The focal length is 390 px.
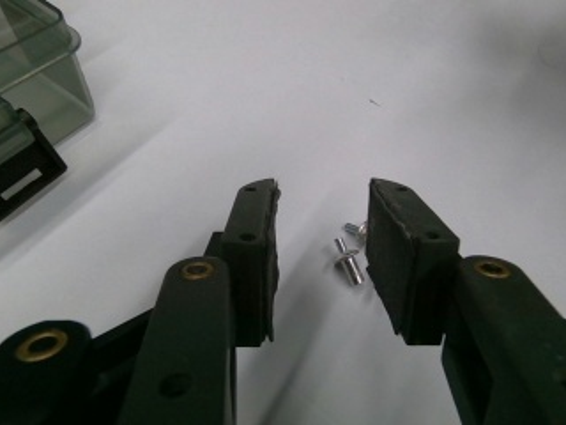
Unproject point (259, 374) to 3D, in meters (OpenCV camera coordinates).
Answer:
(-0.007, 0.047, 0.112)

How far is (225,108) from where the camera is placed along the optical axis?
161 millimetres

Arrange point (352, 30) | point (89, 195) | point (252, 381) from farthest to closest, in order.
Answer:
1. point (352, 30)
2. point (89, 195)
3. point (252, 381)

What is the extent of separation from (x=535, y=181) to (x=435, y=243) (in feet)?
0.411

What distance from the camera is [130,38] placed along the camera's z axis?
172mm

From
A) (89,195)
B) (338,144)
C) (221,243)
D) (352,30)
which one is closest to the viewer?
(221,243)

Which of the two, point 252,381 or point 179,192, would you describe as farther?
point 179,192

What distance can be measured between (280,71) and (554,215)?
136 millimetres

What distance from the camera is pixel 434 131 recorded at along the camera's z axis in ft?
0.565

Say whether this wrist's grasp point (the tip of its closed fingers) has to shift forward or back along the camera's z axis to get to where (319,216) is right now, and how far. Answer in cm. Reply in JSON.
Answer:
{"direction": "forward", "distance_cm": 2.8}

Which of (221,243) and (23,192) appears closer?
(221,243)

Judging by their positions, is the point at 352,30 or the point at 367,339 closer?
the point at 367,339

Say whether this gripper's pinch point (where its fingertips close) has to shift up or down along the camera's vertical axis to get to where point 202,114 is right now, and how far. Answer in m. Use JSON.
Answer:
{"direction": "up", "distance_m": 0.047}

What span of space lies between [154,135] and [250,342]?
97 millimetres

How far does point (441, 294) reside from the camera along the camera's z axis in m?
0.079

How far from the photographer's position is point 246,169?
14.7 cm

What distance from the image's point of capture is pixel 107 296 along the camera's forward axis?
4.62 inches

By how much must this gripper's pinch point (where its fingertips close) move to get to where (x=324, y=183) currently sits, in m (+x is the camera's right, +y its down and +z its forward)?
(0.002, -0.019, 0.036)

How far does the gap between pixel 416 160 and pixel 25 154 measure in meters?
0.142

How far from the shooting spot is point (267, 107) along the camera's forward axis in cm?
16.4

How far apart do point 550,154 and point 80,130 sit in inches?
8.08

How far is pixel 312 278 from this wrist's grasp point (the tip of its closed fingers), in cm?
2.2

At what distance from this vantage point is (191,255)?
127 millimetres

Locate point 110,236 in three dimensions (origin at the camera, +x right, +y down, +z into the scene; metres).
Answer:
(-0.056, 0.008, 0.127)

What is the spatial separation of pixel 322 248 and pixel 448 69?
0.128m

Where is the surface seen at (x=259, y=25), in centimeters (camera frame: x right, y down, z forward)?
(-1.2, -9.2, 19.0)

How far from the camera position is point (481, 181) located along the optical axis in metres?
0.162
